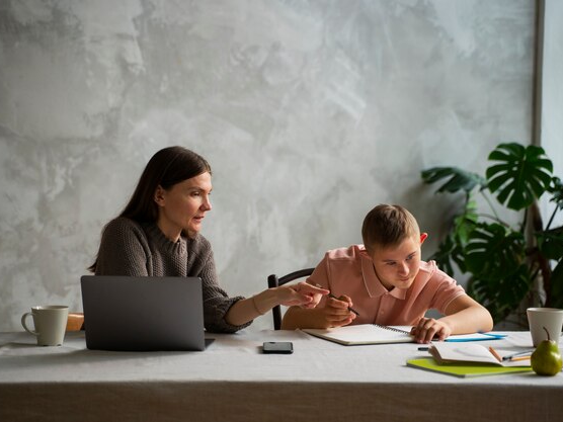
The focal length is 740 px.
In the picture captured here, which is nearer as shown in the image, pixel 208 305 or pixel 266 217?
pixel 208 305

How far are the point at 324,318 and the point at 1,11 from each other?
7.97 ft

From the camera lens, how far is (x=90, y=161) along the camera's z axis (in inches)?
140

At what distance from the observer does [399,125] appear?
12.7ft

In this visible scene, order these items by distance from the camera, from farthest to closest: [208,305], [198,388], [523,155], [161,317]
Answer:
[523,155] → [208,305] → [161,317] → [198,388]

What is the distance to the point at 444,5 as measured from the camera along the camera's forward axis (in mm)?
3868

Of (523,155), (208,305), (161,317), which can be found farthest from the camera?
(523,155)

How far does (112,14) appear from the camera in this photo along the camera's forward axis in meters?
3.57

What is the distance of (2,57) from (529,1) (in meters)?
2.70

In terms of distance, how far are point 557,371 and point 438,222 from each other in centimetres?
248

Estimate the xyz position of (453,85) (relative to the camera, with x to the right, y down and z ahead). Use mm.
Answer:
(906, -663, 3896)

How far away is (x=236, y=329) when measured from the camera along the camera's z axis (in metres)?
1.99

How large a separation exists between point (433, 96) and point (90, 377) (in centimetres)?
292

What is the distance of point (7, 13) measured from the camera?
3.47 meters

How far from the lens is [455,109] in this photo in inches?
154

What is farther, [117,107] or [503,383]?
[117,107]

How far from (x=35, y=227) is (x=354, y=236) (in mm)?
1591

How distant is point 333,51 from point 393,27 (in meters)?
0.34

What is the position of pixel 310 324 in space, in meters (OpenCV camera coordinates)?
(0.08, 0.31, 2.00)

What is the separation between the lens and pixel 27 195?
11.5ft

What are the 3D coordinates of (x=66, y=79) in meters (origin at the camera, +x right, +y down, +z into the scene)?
(-1.04, -0.63, 3.53)

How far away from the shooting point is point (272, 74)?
147 inches

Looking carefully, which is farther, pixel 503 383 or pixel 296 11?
pixel 296 11
